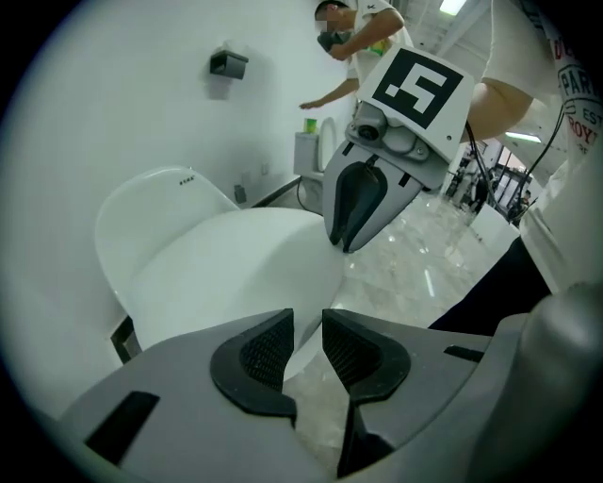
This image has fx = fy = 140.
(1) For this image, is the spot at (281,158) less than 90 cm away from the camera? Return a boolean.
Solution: False
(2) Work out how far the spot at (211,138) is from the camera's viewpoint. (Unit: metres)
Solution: 0.580
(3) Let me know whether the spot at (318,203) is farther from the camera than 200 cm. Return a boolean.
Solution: False
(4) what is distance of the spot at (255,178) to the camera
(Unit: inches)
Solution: 41.5
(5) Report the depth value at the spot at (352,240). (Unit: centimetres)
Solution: 14.9
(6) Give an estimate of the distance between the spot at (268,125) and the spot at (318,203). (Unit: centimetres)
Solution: 79.0
